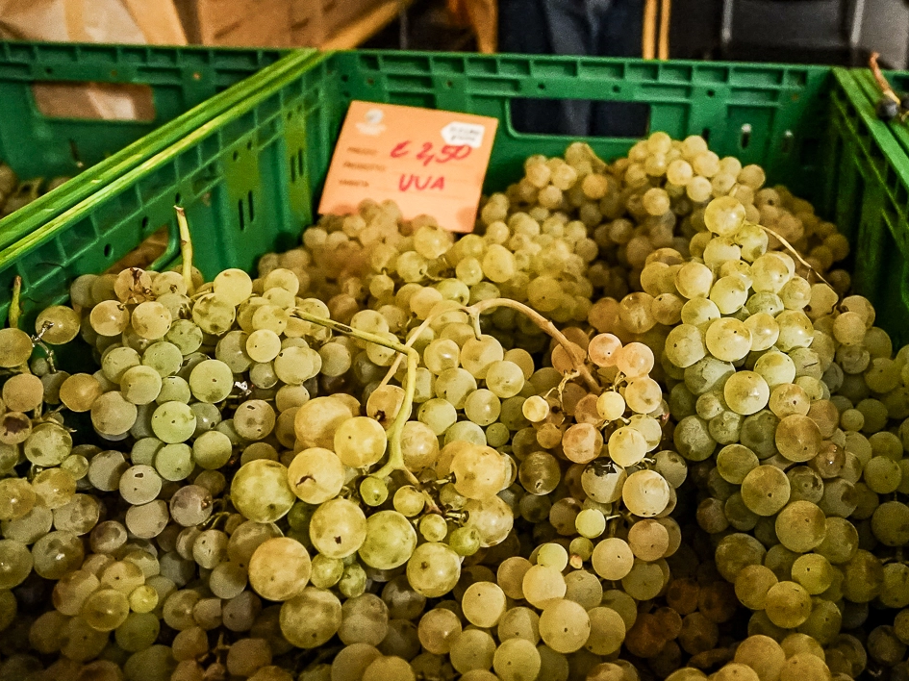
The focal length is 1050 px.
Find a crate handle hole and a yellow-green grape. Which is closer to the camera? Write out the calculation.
Crate handle hole: at (579, 116), depth ≈ 80.9 cm
Yellow-green grape: at (279, 568), depth ≈ 29.1 cm
Depths: 29.1 < 80.9
Closer: yellow-green grape
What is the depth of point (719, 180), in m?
0.457
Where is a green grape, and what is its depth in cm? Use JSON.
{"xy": [338, 528], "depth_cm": 29.5}
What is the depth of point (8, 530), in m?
0.302
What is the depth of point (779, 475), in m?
0.322
